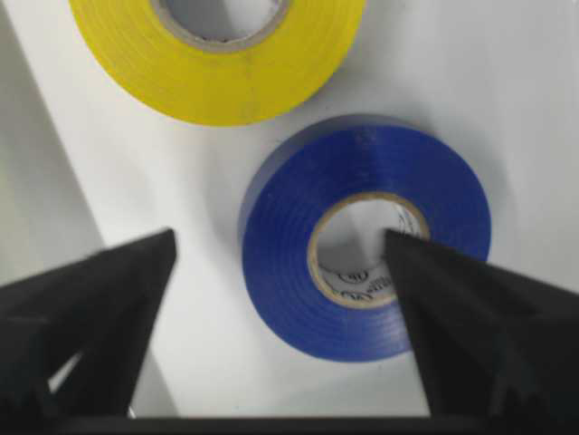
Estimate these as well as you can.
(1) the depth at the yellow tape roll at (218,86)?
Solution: That's 0.160 meters.
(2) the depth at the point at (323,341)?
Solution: That's 0.186 meters.
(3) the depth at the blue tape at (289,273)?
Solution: That's 0.178 meters.
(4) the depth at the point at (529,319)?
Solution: That's 0.088 meters.
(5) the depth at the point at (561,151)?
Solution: That's 0.197 meters.
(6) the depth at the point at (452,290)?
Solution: That's 0.105 meters.
